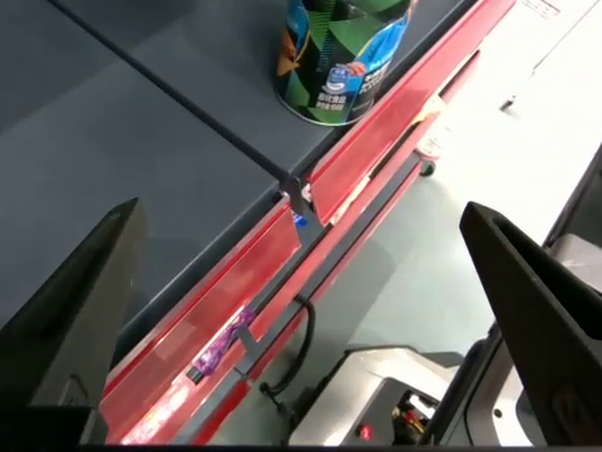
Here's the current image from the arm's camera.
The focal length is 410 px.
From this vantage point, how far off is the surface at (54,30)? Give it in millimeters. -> 263
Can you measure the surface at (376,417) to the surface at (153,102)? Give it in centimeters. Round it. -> 86
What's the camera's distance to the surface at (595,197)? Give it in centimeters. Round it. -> 49
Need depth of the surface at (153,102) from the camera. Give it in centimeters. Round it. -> 25
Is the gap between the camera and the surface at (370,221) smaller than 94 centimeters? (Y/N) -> N
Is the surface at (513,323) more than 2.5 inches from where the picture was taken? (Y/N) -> Y
